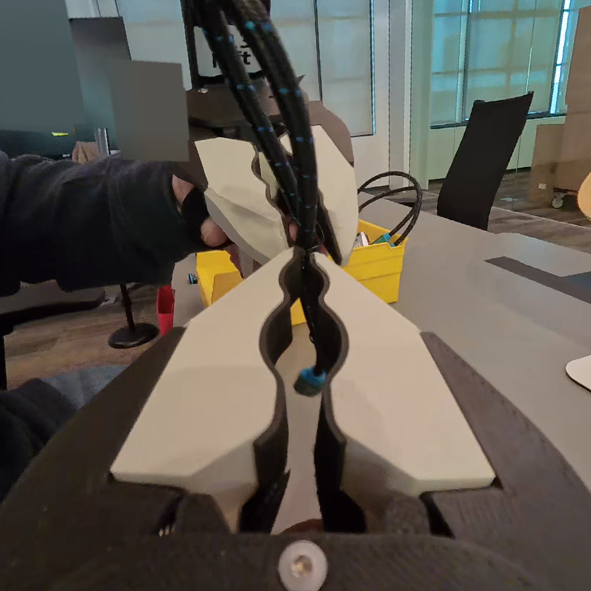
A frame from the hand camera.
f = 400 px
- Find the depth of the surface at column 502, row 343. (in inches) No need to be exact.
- approximately 19 inches
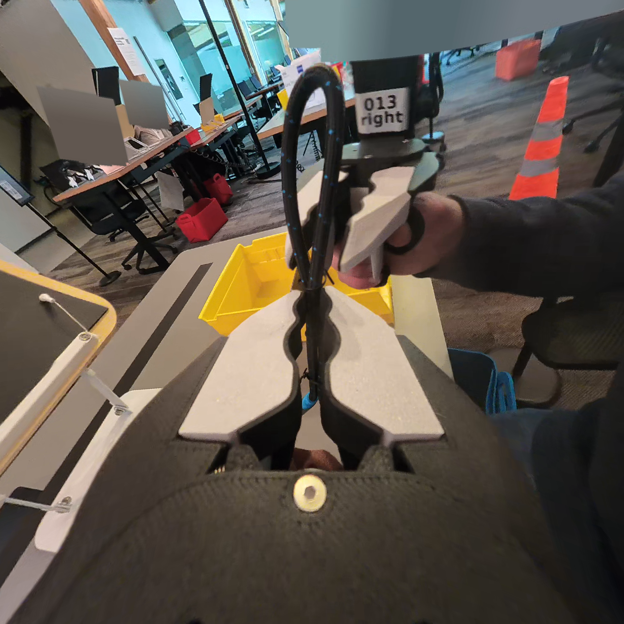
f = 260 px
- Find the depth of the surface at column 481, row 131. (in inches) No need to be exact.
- approximately 98 inches
